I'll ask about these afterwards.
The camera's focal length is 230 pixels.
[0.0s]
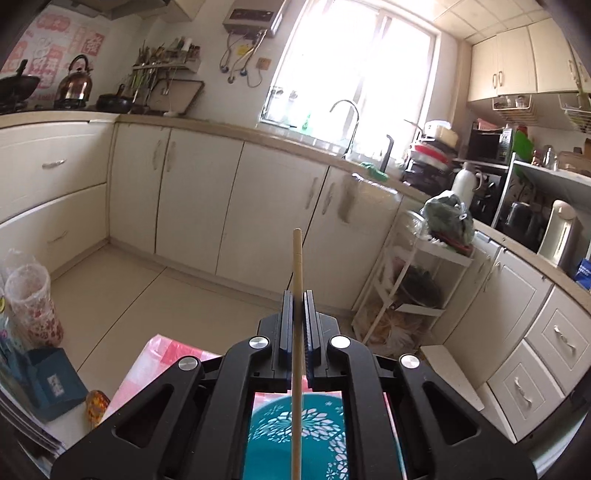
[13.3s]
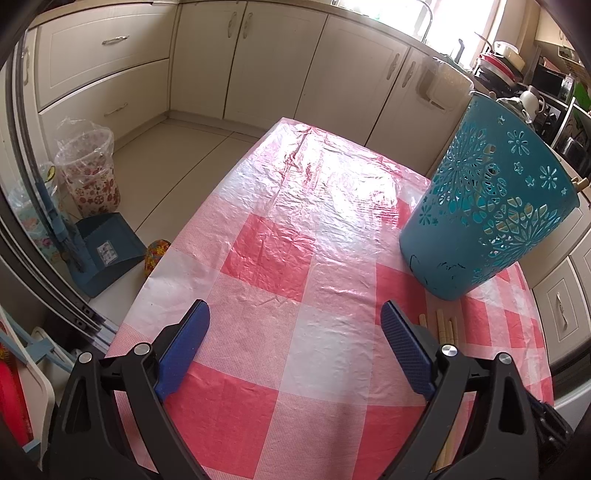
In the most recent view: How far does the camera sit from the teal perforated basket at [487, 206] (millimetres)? Approximately 110 mm.
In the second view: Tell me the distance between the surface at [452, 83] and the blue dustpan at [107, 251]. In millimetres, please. Approximately 1342 mm.
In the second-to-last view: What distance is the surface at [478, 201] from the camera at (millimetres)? Approximately 952 mm.
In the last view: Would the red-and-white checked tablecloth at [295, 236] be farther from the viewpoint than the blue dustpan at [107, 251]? No.
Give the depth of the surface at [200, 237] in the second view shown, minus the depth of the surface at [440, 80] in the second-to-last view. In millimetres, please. -989 mm.
